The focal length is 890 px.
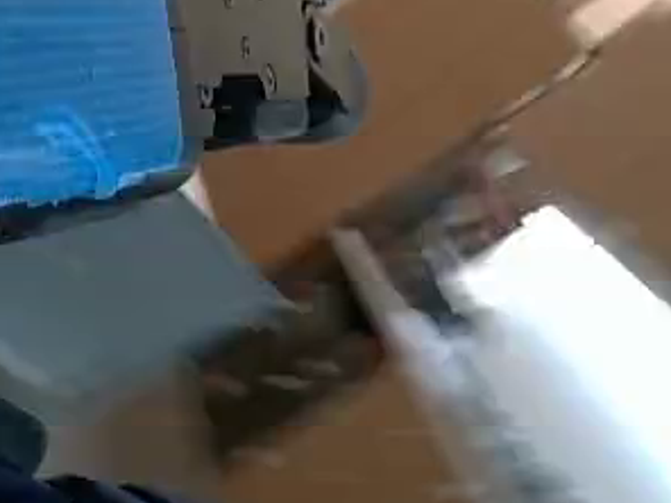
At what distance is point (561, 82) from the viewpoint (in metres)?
3.573

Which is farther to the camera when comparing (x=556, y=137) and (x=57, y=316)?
(x=556, y=137)

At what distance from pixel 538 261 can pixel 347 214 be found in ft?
2.553

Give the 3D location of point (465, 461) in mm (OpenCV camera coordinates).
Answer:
(356, 580, 2479)

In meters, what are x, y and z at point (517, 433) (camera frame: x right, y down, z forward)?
(0.527, 0.536, 2.655)

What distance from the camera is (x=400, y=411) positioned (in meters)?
2.755

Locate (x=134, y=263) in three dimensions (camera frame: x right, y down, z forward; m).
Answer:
(-0.271, 0.016, 1.189)

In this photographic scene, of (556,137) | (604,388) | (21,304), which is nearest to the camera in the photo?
(21,304)

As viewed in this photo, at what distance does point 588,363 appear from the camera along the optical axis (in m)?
2.723

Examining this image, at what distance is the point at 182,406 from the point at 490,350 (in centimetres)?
114.6

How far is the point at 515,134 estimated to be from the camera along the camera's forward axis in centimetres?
346.5

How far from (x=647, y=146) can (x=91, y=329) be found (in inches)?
88.46

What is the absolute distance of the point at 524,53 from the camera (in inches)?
141.57

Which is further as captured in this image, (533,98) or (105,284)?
(533,98)

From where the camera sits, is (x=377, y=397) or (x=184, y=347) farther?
(x=377, y=397)

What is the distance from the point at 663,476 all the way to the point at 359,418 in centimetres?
89.5

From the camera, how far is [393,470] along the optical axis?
2.567m

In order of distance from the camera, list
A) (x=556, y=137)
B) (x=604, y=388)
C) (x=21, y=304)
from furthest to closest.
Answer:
(x=556, y=137) → (x=604, y=388) → (x=21, y=304)

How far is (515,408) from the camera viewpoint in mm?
2725

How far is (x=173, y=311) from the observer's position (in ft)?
4.083

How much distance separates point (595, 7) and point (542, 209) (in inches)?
43.27

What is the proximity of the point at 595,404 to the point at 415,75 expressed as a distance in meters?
1.584

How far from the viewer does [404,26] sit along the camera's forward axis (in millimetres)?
3709
